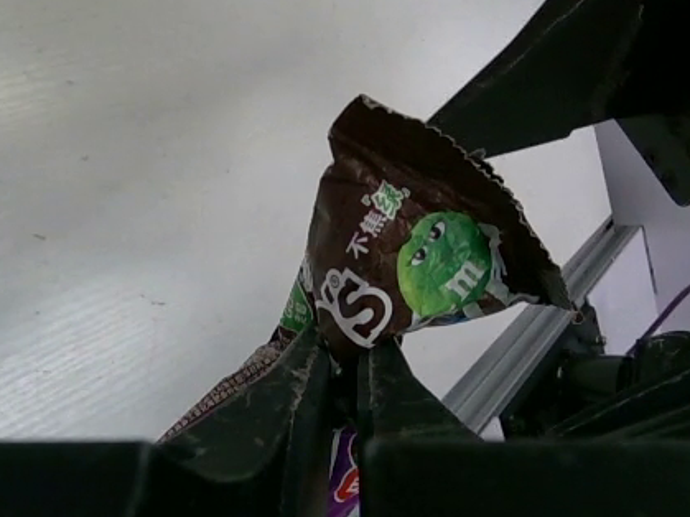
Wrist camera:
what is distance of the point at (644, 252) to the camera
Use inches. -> 30.3 inches.
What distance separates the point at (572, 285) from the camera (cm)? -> 62.8 centimeters.
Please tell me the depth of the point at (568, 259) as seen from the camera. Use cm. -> 61.7 centimeters.
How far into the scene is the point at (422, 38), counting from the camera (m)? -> 0.453 meters.
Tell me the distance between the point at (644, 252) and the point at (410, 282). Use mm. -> 740 millimeters.
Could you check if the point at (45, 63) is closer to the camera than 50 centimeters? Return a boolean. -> True
